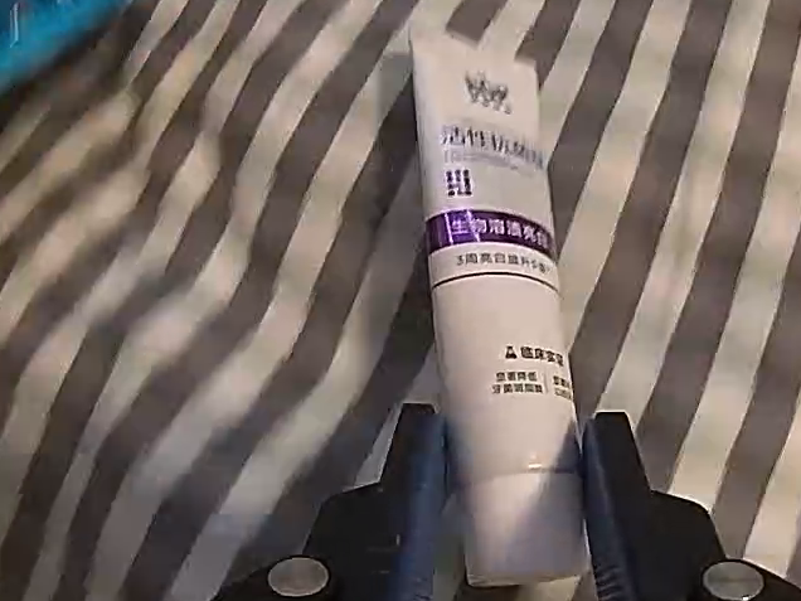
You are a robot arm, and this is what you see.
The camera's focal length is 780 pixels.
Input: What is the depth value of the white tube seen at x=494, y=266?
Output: 13 cm
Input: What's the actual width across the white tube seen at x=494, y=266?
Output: 2 cm
